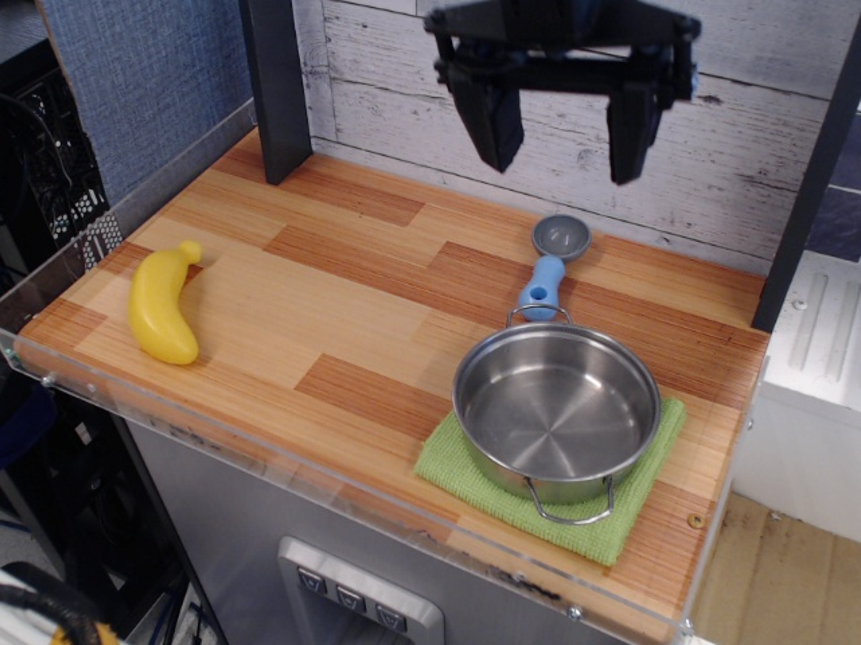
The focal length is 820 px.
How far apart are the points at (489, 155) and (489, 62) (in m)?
0.040
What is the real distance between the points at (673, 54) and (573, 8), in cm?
3.9
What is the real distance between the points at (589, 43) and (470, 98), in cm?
5.6
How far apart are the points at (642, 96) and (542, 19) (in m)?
0.044
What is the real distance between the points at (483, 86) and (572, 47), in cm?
4.1
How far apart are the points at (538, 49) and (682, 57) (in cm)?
5.0
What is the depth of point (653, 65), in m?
0.286
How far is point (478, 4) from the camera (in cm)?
31.4
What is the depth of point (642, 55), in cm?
29.0
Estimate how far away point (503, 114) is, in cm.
33.9
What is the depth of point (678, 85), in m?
0.290
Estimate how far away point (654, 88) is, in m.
0.288
